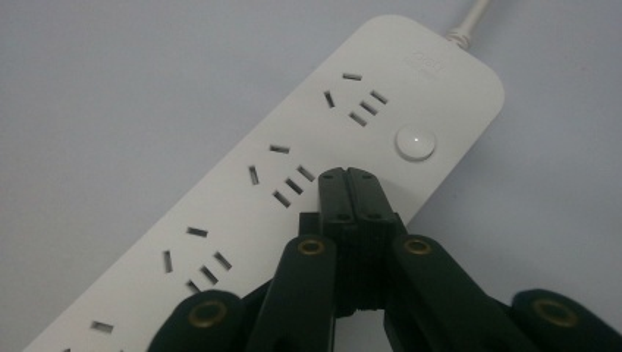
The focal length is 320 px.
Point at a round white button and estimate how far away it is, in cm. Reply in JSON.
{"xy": [415, 138], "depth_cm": 11.6}
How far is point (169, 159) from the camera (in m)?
0.16
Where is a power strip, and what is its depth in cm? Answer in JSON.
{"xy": [388, 113], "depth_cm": 12.1}
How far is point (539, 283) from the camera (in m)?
0.13
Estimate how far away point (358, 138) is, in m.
0.12
